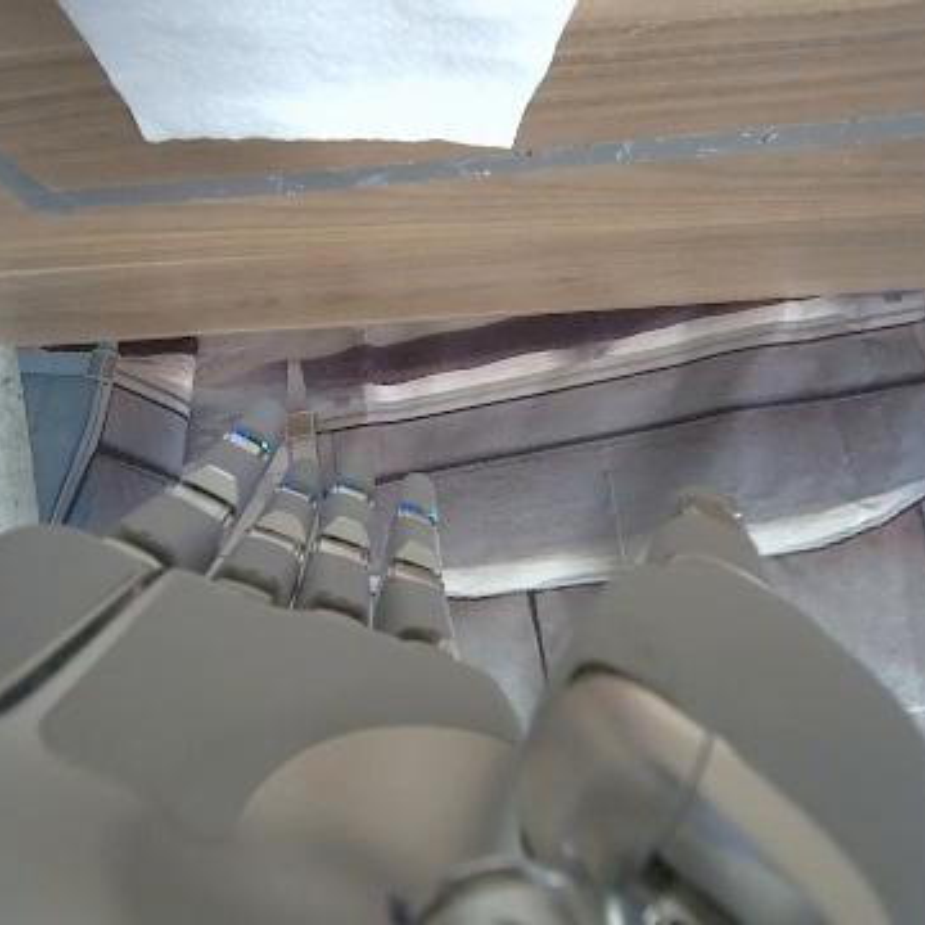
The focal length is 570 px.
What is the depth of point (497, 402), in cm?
56.6
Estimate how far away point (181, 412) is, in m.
0.551
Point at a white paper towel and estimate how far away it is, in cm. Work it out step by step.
Position in the image: (232, 68)
Edge pixels: (109, 73), (543, 73)
Span in the image = 543 − 109 = 434 px
Actual span ≈ 15.1 cm
Depth = focal length × actual span / span in the image = 570 × 15.1 / 434 = 19.8 cm
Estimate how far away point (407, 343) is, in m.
0.557
